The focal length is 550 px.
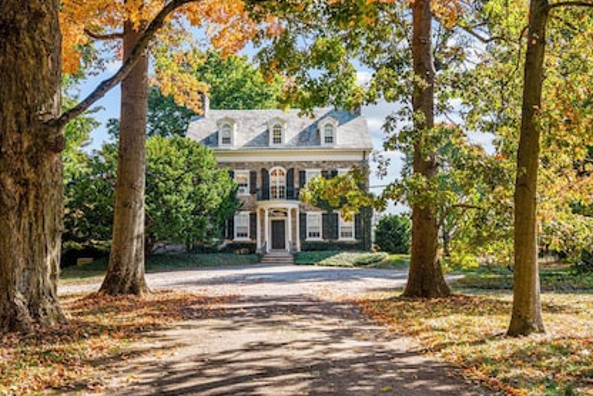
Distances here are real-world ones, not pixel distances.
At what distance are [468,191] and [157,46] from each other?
9.05 m

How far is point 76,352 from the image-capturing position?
19.7 ft

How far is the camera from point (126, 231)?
11.7 meters

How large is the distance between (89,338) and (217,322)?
2.25m

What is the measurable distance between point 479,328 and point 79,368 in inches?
216

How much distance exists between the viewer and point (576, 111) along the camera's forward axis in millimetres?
8039

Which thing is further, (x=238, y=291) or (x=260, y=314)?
(x=238, y=291)

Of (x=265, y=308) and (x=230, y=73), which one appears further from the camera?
(x=230, y=73)

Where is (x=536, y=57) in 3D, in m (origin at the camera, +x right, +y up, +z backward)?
(3.23, 1.90, -7.43)

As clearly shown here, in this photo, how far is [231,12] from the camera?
11701 millimetres

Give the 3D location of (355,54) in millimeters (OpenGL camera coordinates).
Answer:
(1249, 3049, -11554)

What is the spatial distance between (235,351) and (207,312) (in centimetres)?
354

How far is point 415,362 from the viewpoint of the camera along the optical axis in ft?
19.7

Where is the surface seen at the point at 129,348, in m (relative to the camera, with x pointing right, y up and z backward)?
(-1.99, -1.78, -6.46)

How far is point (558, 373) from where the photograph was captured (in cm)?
539

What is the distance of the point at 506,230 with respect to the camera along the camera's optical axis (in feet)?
35.3

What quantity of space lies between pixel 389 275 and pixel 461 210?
35.6 feet

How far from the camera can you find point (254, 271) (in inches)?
935

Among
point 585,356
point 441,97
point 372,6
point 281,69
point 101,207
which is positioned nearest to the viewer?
point 585,356

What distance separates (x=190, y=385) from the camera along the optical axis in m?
4.88

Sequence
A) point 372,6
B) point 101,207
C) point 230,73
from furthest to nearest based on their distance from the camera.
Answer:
1. point 230,73
2. point 101,207
3. point 372,6

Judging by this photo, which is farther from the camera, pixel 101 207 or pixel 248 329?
pixel 101 207

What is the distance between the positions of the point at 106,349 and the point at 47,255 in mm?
1630
